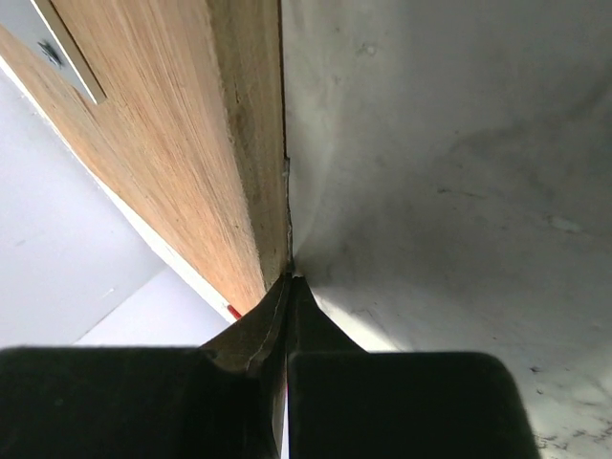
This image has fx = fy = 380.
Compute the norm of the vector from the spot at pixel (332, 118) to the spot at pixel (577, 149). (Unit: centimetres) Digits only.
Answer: 3.8
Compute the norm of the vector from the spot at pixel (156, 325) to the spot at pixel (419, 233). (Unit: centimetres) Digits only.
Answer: 65.5
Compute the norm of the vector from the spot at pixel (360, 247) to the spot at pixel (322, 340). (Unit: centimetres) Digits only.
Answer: 2.6
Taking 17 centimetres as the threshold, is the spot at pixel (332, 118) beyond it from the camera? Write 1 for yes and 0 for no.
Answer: 0
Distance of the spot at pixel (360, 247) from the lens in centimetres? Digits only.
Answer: 9.5
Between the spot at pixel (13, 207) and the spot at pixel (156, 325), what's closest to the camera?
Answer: spot at pixel (13, 207)
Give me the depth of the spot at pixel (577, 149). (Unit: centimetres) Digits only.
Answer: 4.1
